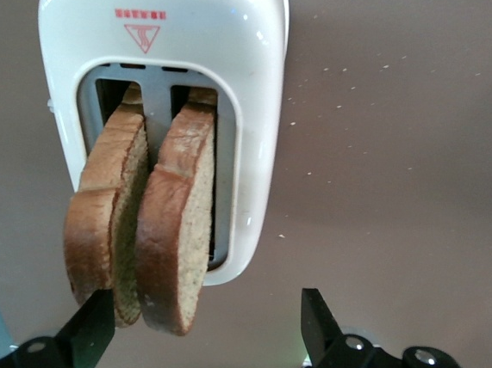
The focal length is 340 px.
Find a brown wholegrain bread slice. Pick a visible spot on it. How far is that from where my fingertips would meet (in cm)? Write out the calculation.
Where the fingertips would meet: at (208, 297), depth ≈ 16.4 cm
Brown wholegrain bread slice: at (173, 230), depth ≈ 14.2 cm
Ahead = object depth - fingertip depth = 14.2 - 16.4 = -2.2 cm
Right of the fingertips ≈ -1.3 cm
Down from the fingertips ≈ -3.7 cm
Straight-line distance = sqrt(ahead^2 + right^2 + down^2) = sqrt((-2.2)^2 + (-1.3)^2 + (-3.7)^2) = 4.5 cm
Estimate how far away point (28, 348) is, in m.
0.103
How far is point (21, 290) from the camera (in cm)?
58.7
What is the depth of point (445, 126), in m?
0.327
